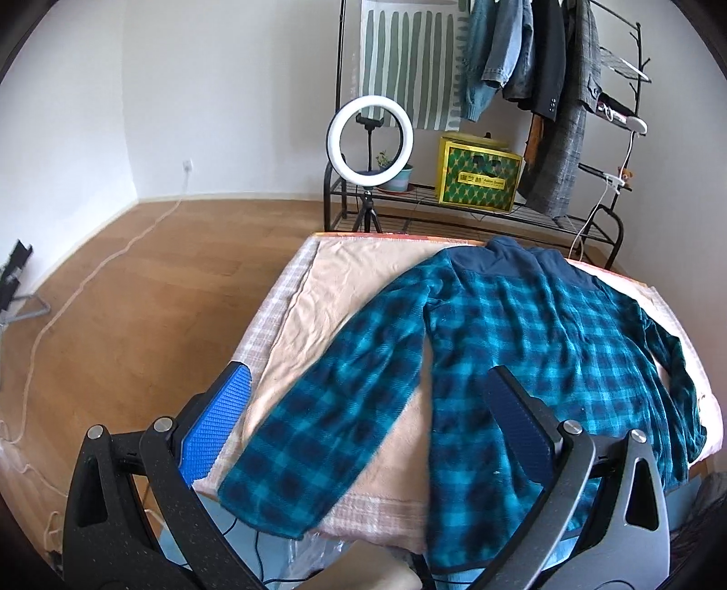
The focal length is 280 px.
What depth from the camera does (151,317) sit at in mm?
891

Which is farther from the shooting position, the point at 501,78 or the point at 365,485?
the point at 501,78

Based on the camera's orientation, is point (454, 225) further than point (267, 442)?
Yes

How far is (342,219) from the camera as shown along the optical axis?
1392 millimetres

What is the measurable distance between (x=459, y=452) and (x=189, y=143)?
76.83 inches

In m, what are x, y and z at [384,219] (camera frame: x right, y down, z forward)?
(0.100, -0.329, 1.293)

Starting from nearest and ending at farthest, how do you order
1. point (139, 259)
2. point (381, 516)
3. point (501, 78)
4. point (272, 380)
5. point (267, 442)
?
point (381, 516) → point (267, 442) → point (272, 380) → point (501, 78) → point (139, 259)

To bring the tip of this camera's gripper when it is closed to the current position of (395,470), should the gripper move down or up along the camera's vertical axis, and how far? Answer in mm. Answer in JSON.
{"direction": "down", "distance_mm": 166}

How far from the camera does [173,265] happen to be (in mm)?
1155

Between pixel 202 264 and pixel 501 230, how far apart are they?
1.52m

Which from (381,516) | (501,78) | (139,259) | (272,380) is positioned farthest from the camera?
(139,259)

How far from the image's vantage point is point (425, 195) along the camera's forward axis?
1167 mm

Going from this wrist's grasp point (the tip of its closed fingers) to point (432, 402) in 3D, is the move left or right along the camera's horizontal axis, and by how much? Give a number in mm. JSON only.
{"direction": "right", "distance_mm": 87}

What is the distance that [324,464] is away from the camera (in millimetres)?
267

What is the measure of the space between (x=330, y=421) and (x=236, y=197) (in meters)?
1.66

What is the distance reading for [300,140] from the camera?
51.12 inches

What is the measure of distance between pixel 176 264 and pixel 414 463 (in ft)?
4.50

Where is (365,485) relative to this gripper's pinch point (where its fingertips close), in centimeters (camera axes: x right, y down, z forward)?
(0.2, 17.9, 11.7)

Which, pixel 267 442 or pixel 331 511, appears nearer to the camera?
pixel 331 511

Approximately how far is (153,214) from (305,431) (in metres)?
2.13

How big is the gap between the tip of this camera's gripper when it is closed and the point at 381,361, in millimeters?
256

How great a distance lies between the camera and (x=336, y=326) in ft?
1.47

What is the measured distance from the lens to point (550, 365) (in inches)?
13.60

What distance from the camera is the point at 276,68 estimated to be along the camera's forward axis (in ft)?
3.39

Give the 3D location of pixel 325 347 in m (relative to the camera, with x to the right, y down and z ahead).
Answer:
(-0.057, 0.089, 0.413)

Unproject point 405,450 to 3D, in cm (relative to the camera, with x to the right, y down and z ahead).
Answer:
(4.9, 18.6, 27.9)

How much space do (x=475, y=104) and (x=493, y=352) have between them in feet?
2.62
